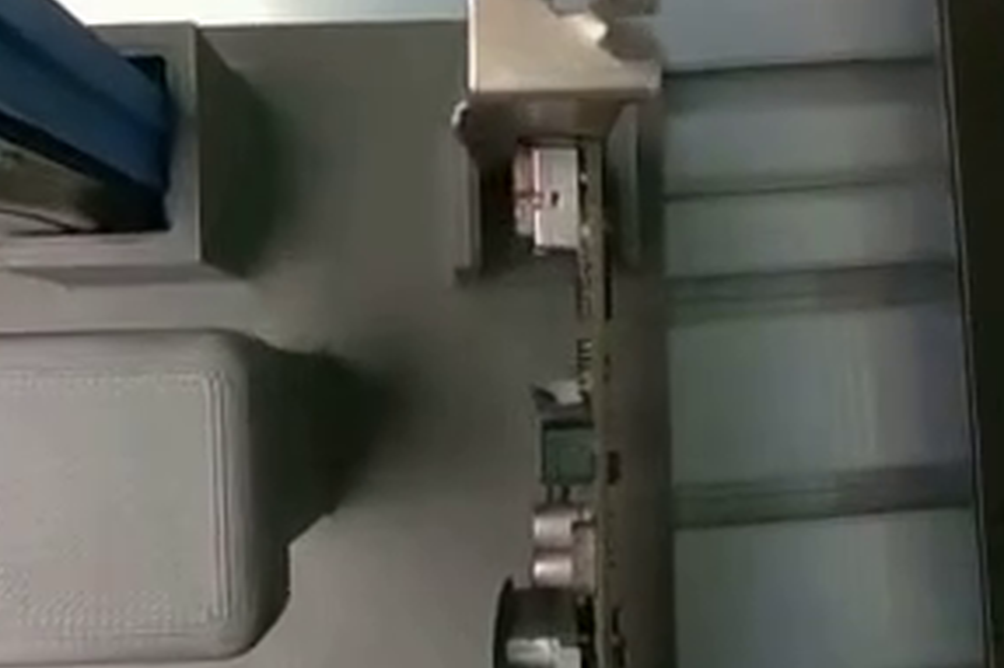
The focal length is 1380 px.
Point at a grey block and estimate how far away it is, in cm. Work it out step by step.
Pixel: (127, 473)
Endpoints: (126, 333), (136, 658)
Size in the image = √((136 − 126)² + (658 − 333)²) = 325 px
True size ≈ 2.8 cm
Depth = focal length × true size ÷ size in the image = 1380 × 2.8 ÷ 325 = 11.9 cm
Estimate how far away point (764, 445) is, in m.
0.266
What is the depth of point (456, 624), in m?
0.260
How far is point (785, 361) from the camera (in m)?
0.266
